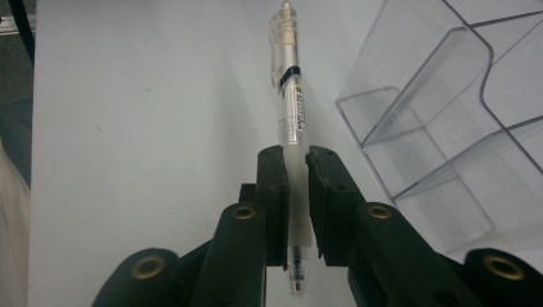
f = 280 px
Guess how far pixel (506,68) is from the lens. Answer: 24.9 cm
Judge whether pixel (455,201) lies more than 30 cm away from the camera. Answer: No
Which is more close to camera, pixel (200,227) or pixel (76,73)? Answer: Pixel (200,227)
